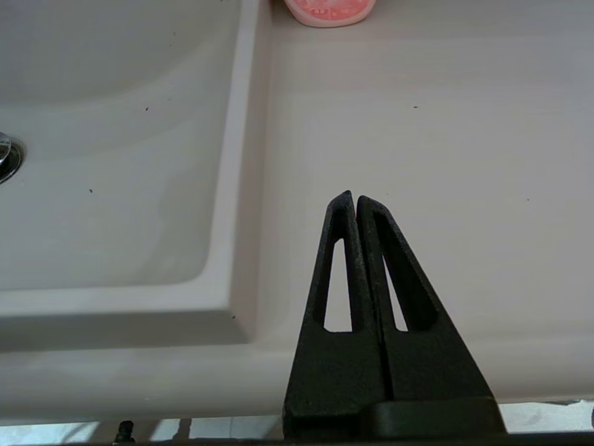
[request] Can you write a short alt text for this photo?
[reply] A black robot gripper hovers over a pale counter beside a sink basin.
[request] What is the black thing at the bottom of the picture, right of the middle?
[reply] A two-fingered gripper
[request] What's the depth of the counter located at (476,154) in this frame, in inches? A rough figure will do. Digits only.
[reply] 12
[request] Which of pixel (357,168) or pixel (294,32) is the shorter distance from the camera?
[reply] pixel (357,168)
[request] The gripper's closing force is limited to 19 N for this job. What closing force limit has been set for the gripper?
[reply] The gripper's closing force is limited to 19 N.
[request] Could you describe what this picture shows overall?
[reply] The camera looks down on a pale, smooth countertop with a raised-edge basin on the left. A black two-fingered gripper reaches in from the bottom, and part of a pink object shows at the top. A few tiny dark specks are scattered over the pale surfaces.
